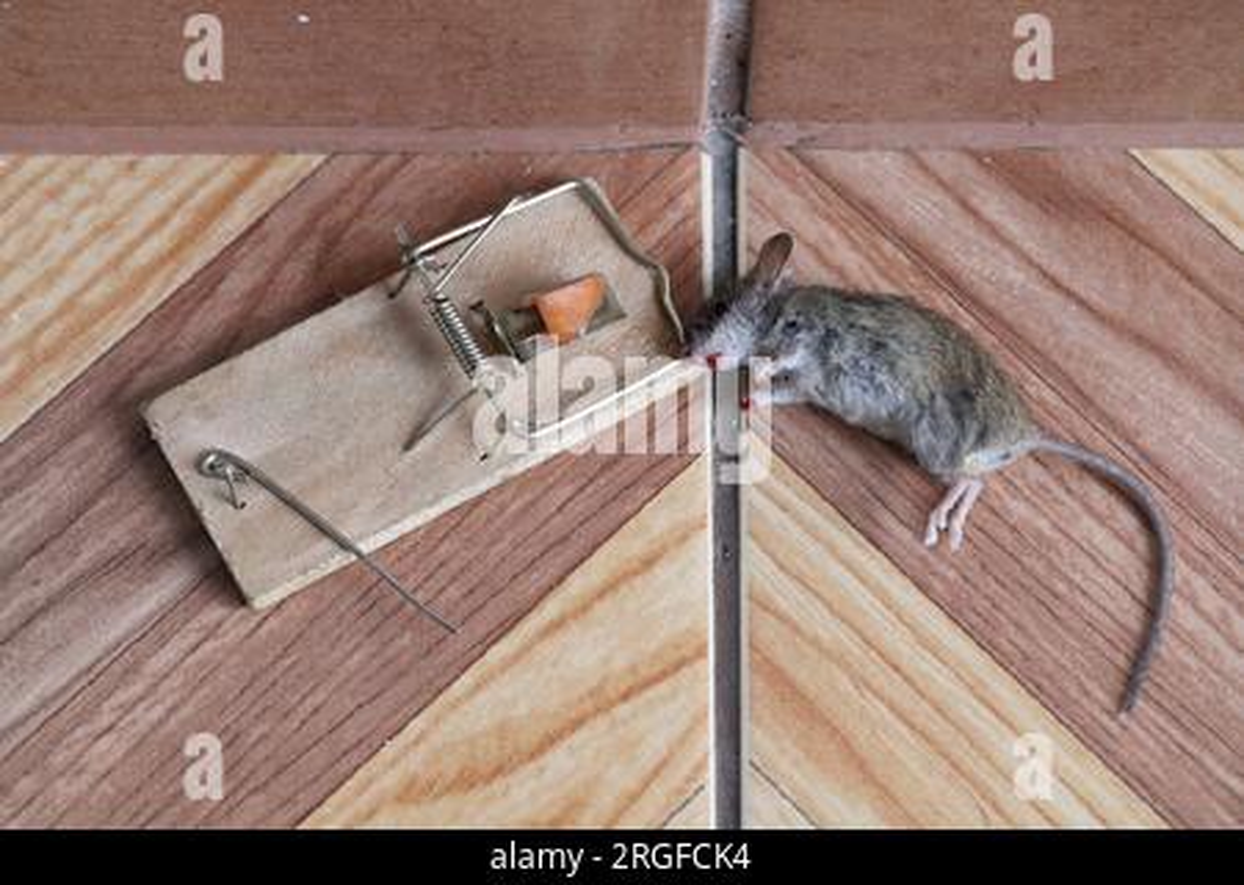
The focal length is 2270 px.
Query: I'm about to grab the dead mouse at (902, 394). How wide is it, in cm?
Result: Looks like 2.6 cm.
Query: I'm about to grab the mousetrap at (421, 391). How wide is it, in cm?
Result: Looks like 4.5 cm.
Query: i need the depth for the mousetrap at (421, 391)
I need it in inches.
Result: Roughly 17.8 in.
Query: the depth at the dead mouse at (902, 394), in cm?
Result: Roughly 45.1 cm.
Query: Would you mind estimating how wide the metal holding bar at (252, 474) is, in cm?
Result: About 0.2 cm across.
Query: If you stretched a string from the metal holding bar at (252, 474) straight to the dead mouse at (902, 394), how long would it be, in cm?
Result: Just about 12.9 cm.
